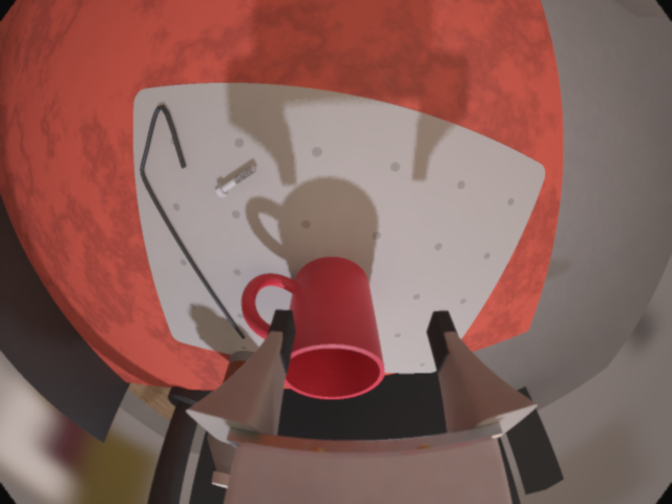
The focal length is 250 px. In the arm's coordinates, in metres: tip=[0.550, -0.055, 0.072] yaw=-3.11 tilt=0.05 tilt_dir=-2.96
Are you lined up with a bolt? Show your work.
Bolt: pixel (233, 182)
Going straight down, the gripper lands at: (352, 245)
Error right in the picture: about -0.086 m
Error up in the picture: about 0.058 m
Picture right, in the arm's axes = (cos(yaw), sin(yaw)) = (cos(-3.11), sin(-3.11)) = (-1.000, -0.032)
Picture up, in the arm's axes = (-sin(yaw), cos(yaw)) = (0.032, -1.000)
Move = error right * picture right + error up * picture up = -0.086 * (-1.000, -0.032) + 0.058 * (0.032, -1.000) = (0.088, -0.055) m
Goal = tip + move = (0.550, -0.055) + (0.088, -0.055) = (0.638, -0.110) m
Length of the move = sqrt(0.088^2 + (-0.055)^2) = 0.104 m
Lined up (within 0.02 m)? 0.104 >= 0.02, so no
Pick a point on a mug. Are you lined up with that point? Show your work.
Mug: pixel (326, 322)
Going straight down, the gripper lands at: (352, 245)
Error right in the picture: about -0.020 m
Error up in the picture: about -0.010 m
Picture right, in the arm's axes = (cos(yaw), sin(yaw)) = (cos(-3.11), sin(-3.11)) = (-1.000, -0.032)
Picture up, in the arm's axes = (-sin(yaw), cos(yaw)) = (0.032, -1.000)
Move = error right * picture right + error up * picture up = -0.020 * (-1.000, -0.032) + (-0.010) * (0.032, -1.000) = (0.020, 0.011) m
Goal = tip + move = (0.550, -0.055) + (0.020, 0.011) = (0.570, -0.044) m
Length of the move = sqrt(0.020^2 + 0.011^2) = 0.023 m
Lined up (within 0.02 m)? 0.023 >= 0.02, so no
